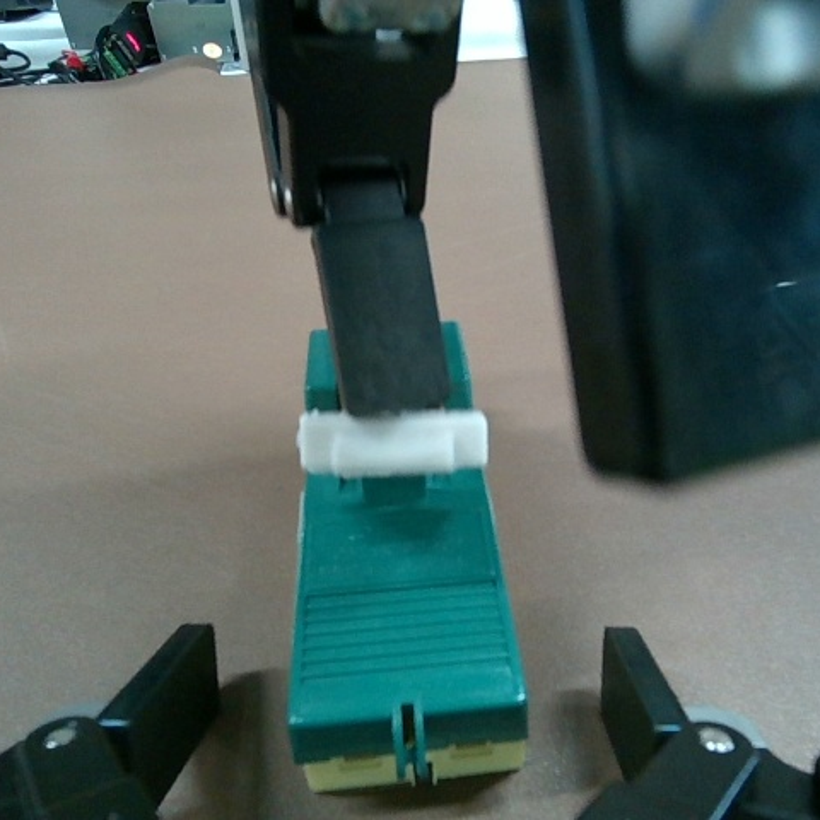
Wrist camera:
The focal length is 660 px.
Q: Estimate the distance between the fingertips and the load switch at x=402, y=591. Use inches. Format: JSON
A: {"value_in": 1.6}
